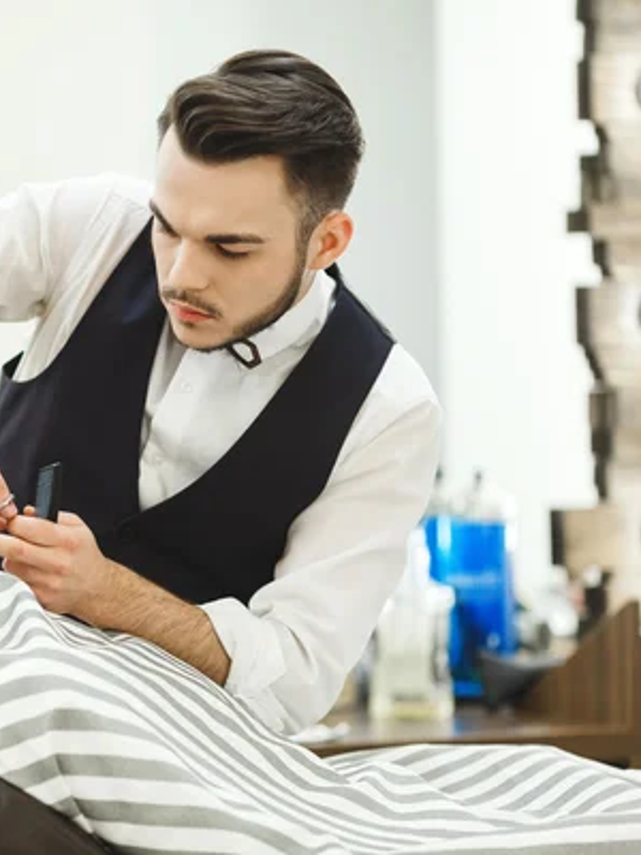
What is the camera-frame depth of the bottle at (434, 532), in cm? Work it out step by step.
Opposite edges: (437, 468), (434, 580)
Actual size across the line of sight ≈ 20.8 cm
Size in the image = √((437 − 434)² + (580 − 468)²) = 112 px
Focal length ≈ 1670 px
Distance = focal length × actual size ÷ size in the image = 1670 × 20.8 ÷ 112 = 310.1 cm
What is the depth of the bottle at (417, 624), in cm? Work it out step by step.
Opposite edges: (417, 527), (416, 721)
Actual size across the line of sight ≈ 33.3 cm
Size in the image = √((417 − 416)² + (721 − 527)²) = 194 px
Distance = focal length × actual size ÷ size in the image = 1670 × 33.3 ÷ 194 = 286.7 cm
